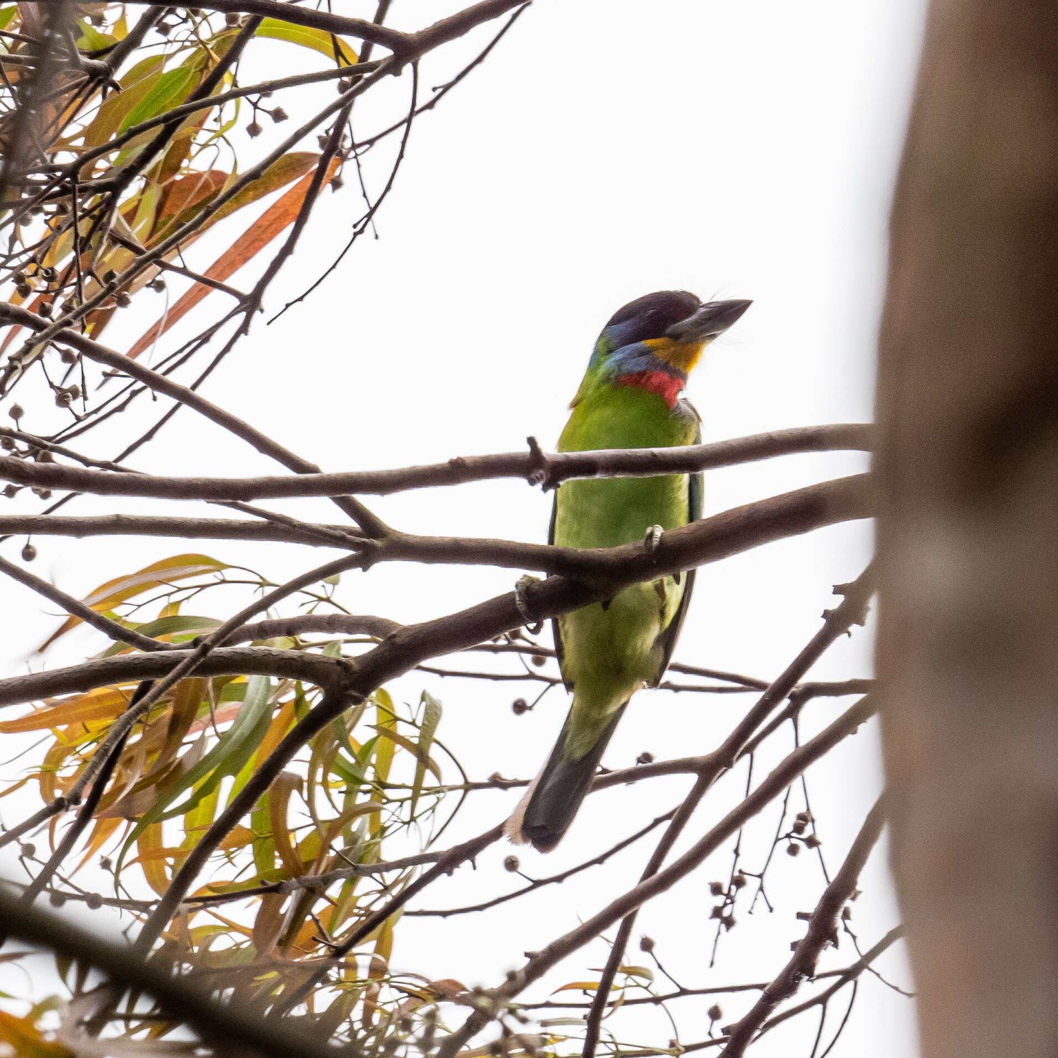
- width of the bird perched on branch at (x=615, y=519) in scene: 2.4 inches
- camera depth of the bird perched on branch at (x=615, y=519): 26.0 inches
- the bird perched on branch at (x=615, y=519) major axis length: 9.1 inches
- depth to the orange leaf at (x=236, y=255): 21.9 inches
